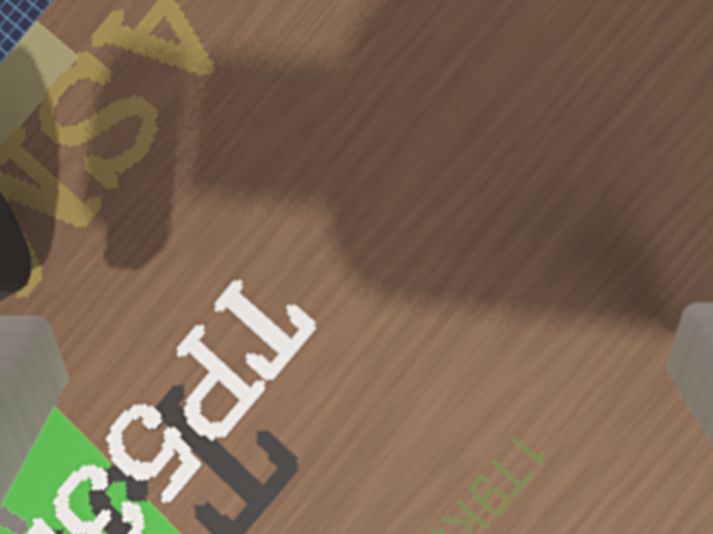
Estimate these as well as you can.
Robot, how far are your fingertips from point (336,19), in inches?

2.9 inches

